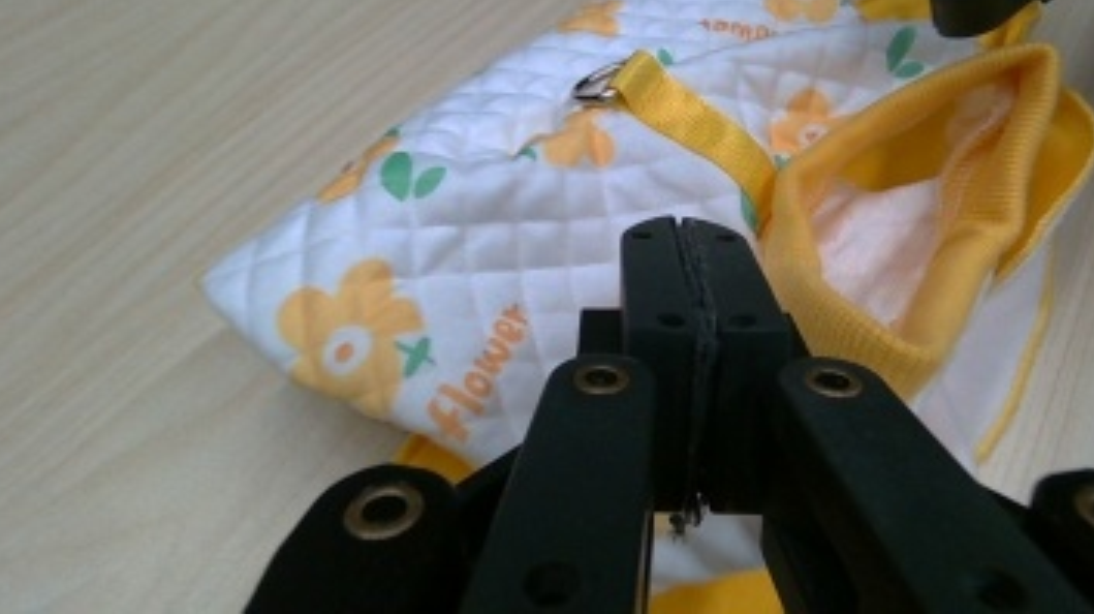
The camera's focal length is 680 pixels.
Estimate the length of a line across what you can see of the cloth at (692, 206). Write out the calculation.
Actual size ≈ 17.8 cm
Edge pixels: (285, 214), (1066, 200)
Apparent size = √((1066 - 285)² + (214 - 200)²) = 781 px
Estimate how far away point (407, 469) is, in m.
0.06
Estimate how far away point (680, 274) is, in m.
0.09
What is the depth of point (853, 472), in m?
0.06
